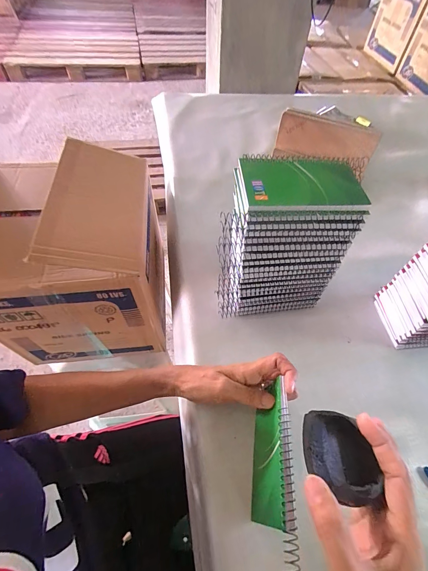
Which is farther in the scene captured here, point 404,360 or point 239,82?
point 239,82

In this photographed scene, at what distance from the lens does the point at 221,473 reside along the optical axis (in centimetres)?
34.3

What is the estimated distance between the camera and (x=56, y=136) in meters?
1.839

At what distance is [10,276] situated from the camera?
41.6 cm

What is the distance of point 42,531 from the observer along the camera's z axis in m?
0.262

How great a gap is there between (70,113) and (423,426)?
235.5 cm

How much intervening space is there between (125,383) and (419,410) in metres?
0.384

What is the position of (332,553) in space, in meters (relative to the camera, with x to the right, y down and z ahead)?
(0.075, 0.170, 0.173)

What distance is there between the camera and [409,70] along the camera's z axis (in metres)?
1.099

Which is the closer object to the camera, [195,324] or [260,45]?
[195,324]

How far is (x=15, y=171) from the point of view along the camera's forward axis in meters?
0.533

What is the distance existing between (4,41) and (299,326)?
8.582 feet

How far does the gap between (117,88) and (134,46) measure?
0.389 m

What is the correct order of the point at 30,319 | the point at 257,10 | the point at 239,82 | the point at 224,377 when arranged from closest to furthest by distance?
the point at 224,377 < the point at 30,319 < the point at 257,10 < the point at 239,82

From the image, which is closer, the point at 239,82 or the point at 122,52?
the point at 239,82

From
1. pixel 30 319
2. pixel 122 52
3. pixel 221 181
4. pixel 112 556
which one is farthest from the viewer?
pixel 122 52

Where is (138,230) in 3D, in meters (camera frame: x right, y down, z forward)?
(-0.119, -0.087, 0.465)

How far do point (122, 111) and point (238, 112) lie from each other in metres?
1.641

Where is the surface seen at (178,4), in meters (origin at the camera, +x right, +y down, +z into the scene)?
(-0.256, -2.062, 2.146)

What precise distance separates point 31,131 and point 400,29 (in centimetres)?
196.7

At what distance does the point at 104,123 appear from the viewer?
200.8 cm

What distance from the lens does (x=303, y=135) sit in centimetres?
56.8

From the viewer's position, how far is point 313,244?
0.326m
